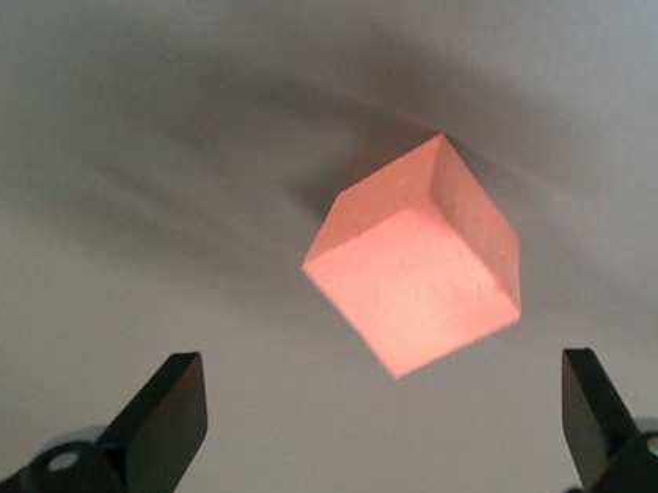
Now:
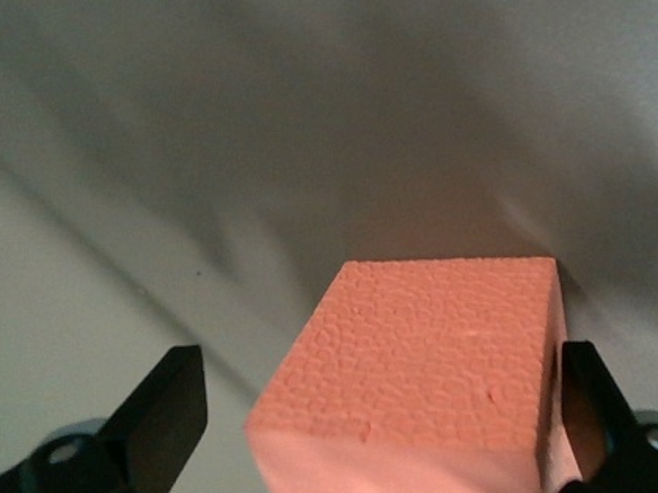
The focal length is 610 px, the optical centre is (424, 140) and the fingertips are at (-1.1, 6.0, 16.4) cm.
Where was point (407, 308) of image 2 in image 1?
[371, 195]
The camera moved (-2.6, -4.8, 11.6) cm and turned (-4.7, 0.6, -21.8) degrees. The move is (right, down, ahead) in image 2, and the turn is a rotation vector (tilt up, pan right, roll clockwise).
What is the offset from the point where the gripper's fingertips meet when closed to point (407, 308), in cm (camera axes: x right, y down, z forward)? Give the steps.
In image 1: (371, 195)
Lens distortion: small
Corrected for the turn = (371, 195) rotated by (4.7, -0.6, 21.8) degrees = (358, 121)
Disparity in y = 121 - 308 = -187 px
Pixels from centre = 121 - 140 = -19 px
Depth = (focal length * move down - pixels from centre * move ahead) / disparity = (610 * (-4.8) - (-19) * 11.6) / (-187) = (-2928 - (-220.4)) / (-187) = -2707.6 / (-187) = 14.5 cm
Right of the camera = (x - centre x) * depth / focal length = (407 - 424) * 14.5 / 610 = -0.4 cm
Down from the camera = (y - centre y) * depth / focal length = (308 - 140) * 14.5 / 610 = 4.0 cm
Offset = (right, down, depth) - fingertips = (-0.4, 4.0, 14.5) - (-1.1, 6.0, 16.4) = (0.7, -2.0, -1.9) cm
Between the fingers? no
